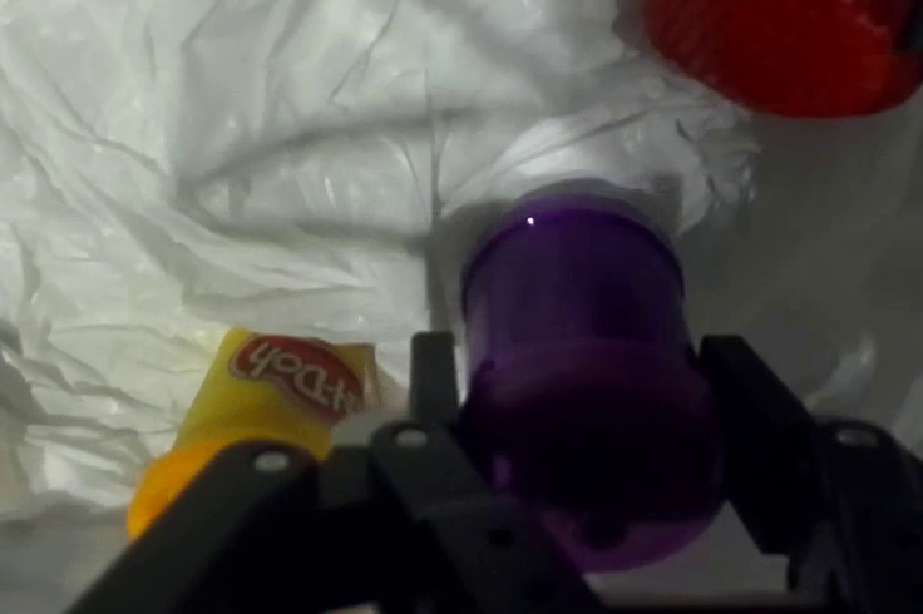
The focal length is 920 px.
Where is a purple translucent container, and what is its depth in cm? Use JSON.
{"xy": [590, 411], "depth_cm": 14.3}
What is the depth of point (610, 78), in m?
0.179
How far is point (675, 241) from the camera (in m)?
0.202
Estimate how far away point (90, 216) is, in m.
0.209
